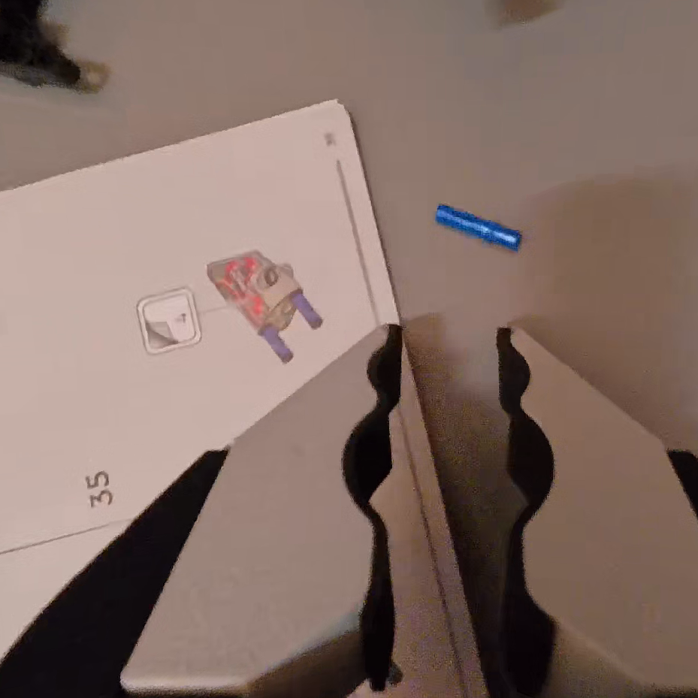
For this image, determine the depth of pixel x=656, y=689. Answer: About 5.5 cm
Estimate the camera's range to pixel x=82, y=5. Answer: About 20.2 cm
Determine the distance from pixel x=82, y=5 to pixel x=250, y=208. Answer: About 7.9 cm
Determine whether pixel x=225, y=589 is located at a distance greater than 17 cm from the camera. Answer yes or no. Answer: No
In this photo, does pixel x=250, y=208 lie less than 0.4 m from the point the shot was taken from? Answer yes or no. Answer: Yes
